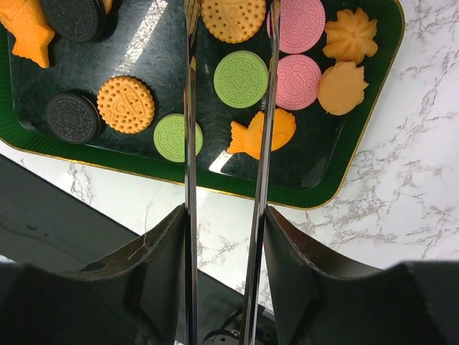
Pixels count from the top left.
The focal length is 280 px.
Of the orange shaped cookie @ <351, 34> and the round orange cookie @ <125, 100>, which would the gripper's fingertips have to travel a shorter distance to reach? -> the round orange cookie
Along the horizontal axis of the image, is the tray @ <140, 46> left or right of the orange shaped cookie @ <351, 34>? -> left
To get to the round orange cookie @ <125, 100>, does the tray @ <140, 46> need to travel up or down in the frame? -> down
